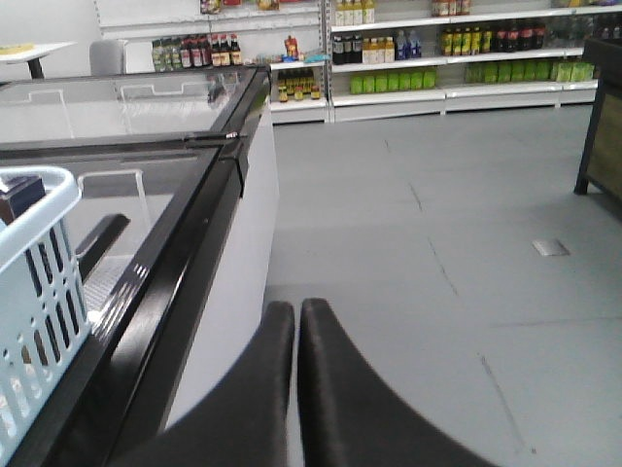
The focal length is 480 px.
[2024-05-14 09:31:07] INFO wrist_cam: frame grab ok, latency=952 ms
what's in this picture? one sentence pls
A store aisle with a grey tiled floor, a long black-edged counter or case on the left with a light blue basket near it, and shelves of bottles at the back.
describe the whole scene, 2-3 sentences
It looks like the inside of a shop, with a wide, empty grey floor and white shelves of colourful bottles along the back. A long white unit with a black top edge runs down the left side, and a light blue basket holding something dark sits at the left edge. A dark gripper part sticks up from the bottom of the frame.
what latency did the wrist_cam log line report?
952 ms
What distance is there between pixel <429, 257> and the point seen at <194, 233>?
roughly 63.0 inches
